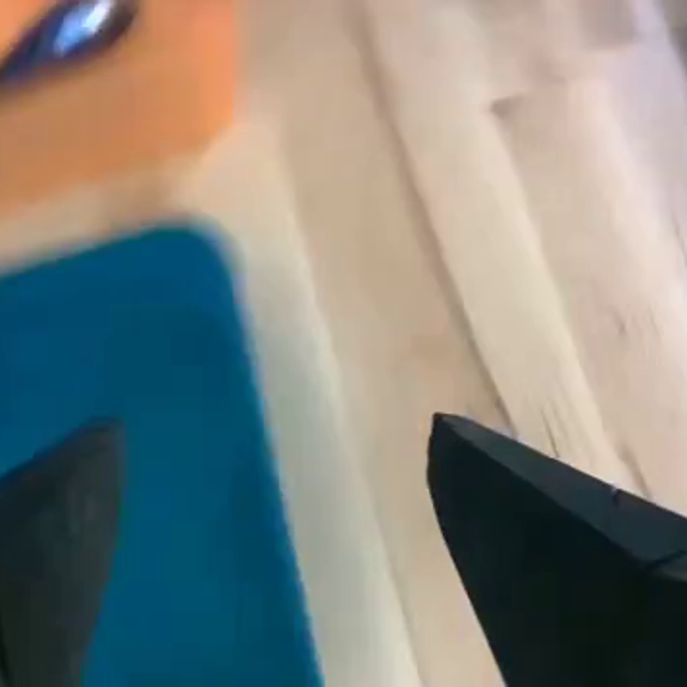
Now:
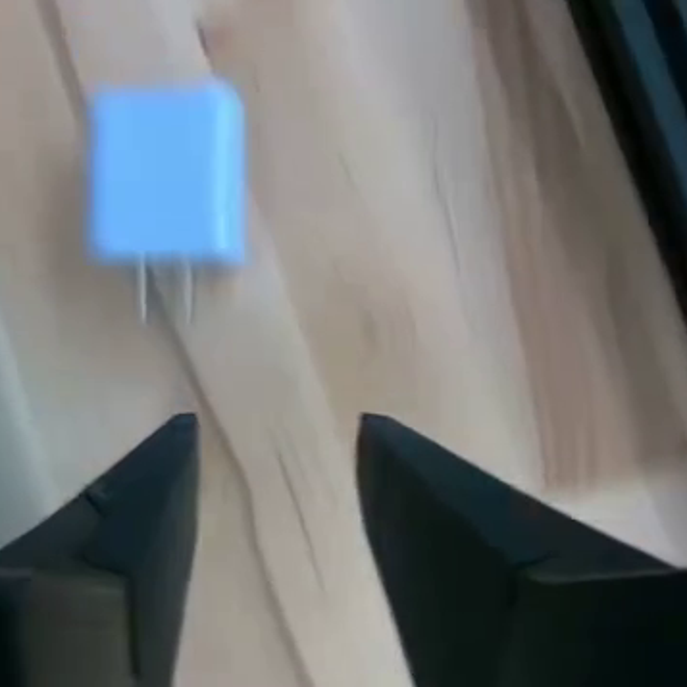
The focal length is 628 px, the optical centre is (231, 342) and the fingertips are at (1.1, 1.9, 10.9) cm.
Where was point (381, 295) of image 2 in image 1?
[630, 302]
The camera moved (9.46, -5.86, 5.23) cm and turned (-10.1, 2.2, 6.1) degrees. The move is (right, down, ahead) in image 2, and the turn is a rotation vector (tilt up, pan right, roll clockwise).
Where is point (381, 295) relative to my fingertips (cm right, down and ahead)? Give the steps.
Same point in image 1: (630, 302)
Lens distortion: small
With the camera's turn undone = (630, 302) rotated by (10.1, -2.2, -6.1) degrees = (597, 149)
Disparity in x = 597 − 381 = 216 px
Pixels from centre = 597 − 231 = 366 px
Depth = (focal length × move right − pixels from centre × move ahead) / disparity = (628 × 9.46 − 366 × 5.23) / 216 = (5940.88 − 1914.18) / 216 = 4026.7 / 216 = 18.6 cm
Right of the camera = (x − centre x) × depth / focal length = (381 − 231) × 18.6 / 628 = 4.4 cm
Down from the camera = (y − centre y) × depth / focal length = (295 − 342) × 18.6 / 628 = -1.4 cm
From the fingertips = (right, down, depth) − fingertips = (4.4, -1.4, 18.6) − (1.1, 1.9, 10.9) = (3.3, -3.3, 7.7) cm
Would closing now pinch that exact spot? no
